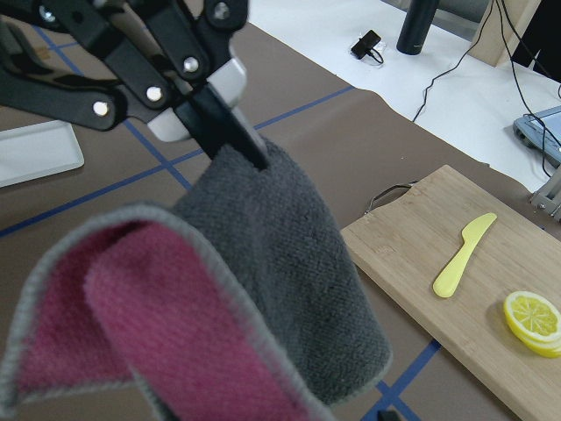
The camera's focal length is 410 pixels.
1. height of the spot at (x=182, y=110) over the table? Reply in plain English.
It's 28.1 centimeters up.
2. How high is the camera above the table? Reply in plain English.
It's 38.3 centimeters up.
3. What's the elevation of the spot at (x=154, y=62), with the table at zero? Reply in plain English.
Its height is 29.7 centimeters.
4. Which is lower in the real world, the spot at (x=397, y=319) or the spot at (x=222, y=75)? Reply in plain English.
It's the spot at (x=397, y=319).
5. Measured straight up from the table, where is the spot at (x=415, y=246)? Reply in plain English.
Its height is 1.6 centimeters.
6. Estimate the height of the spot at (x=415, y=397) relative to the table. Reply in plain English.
Its height is 0.0 centimeters.
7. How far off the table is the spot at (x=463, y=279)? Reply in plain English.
Its height is 1.6 centimeters.
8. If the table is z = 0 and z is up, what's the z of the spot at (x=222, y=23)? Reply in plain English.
Its height is 31.5 centimeters.
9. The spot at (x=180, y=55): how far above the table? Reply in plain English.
It's 30.3 centimeters up.
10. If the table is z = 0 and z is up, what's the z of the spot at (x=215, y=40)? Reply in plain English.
It's 30.8 centimeters up.
